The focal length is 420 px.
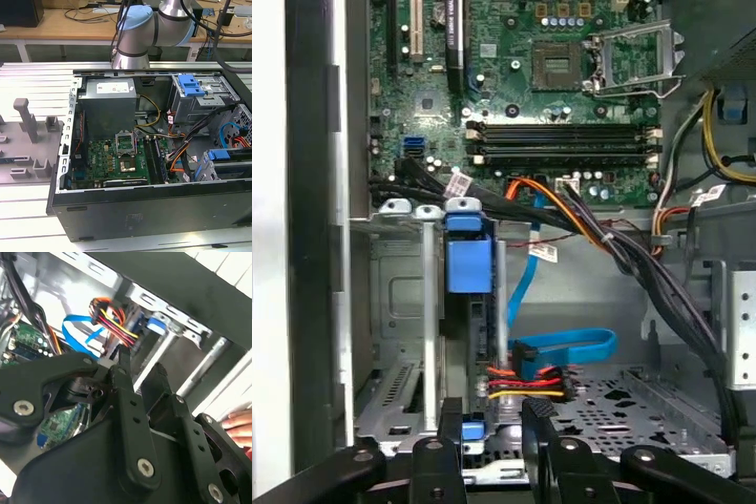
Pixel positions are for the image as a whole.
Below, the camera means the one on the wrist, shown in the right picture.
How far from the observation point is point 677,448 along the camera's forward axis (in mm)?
245

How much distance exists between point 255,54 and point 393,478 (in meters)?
0.39

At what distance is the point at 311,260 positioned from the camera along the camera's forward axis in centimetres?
18.7

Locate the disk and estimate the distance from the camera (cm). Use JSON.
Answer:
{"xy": [486, 348], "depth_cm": 21.9}

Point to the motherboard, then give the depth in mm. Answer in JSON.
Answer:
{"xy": [553, 105], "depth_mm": 360}

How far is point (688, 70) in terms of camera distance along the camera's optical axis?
33.7 centimetres

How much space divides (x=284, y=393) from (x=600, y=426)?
0.27m

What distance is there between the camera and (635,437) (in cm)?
25.7

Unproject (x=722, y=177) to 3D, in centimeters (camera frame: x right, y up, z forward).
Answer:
(17.1, 5.8, 34.1)

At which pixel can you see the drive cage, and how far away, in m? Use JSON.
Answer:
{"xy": [398, 348], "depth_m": 0.356}

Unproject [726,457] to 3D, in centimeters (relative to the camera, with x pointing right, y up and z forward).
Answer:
(11.2, -10.4, 21.7)

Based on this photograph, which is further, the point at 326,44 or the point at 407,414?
the point at 407,414

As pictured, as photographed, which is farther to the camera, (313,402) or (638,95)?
(638,95)

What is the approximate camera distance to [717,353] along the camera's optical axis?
0.25 meters

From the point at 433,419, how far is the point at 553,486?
12.4cm

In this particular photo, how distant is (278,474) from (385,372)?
0.14 meters

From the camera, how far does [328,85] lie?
0.19 m

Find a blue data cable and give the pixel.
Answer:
[574, 348]

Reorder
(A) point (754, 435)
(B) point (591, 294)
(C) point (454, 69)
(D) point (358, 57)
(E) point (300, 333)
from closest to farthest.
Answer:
(E) point (300, 333)
(A) point (754, 435)
(C) point (454, 69)
(D) point (358, 57)
(B) point (591, 294)

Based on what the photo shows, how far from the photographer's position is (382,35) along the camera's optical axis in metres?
0.34

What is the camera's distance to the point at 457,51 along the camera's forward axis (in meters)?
0.28
